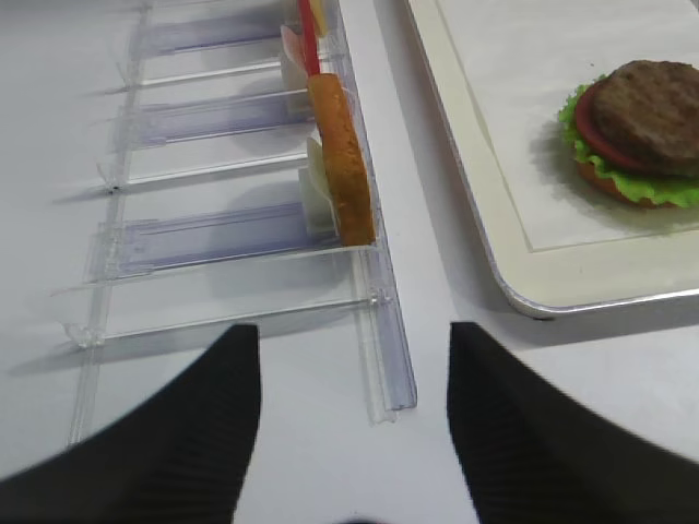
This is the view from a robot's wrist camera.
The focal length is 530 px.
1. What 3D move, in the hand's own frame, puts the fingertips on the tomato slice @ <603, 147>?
15.2 centimetres to the right, 0.2 centimetres up, 21.6 centimetres forward
